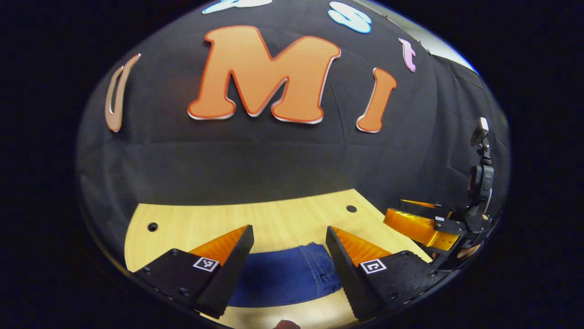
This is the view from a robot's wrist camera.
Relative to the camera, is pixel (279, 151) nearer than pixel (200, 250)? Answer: No.
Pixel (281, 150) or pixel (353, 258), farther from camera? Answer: pixel (281, 150)
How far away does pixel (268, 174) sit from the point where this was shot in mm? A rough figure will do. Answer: 355
